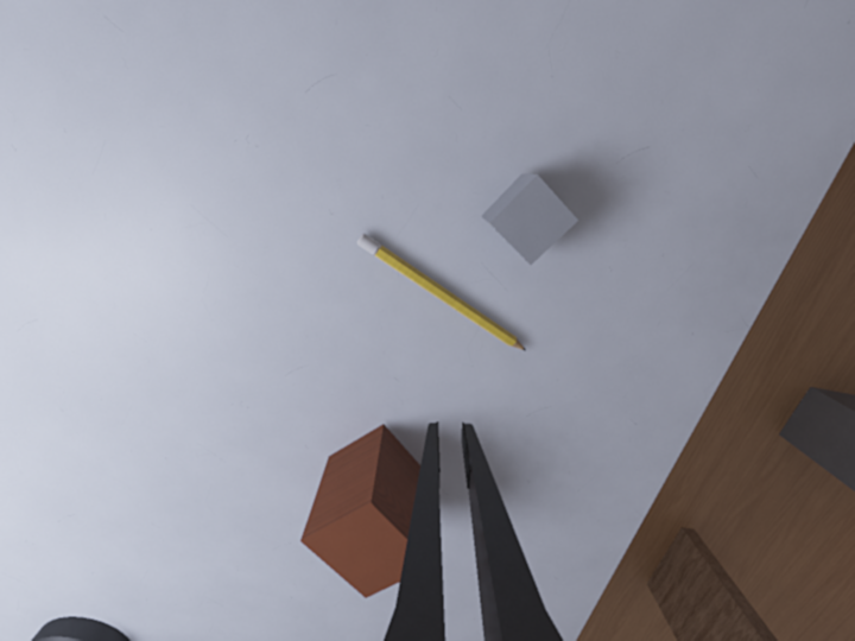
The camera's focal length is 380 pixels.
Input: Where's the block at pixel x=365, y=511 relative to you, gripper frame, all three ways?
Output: That's 0.043 m to the left, 0.097 m down and 0.055 m forward.
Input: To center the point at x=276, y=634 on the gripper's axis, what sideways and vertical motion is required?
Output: Move 0.156 m to the left and 0.338 m down.
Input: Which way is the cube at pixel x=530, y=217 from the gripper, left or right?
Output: That's right.
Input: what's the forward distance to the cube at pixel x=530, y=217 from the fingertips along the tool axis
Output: Approx. 0.094 m.
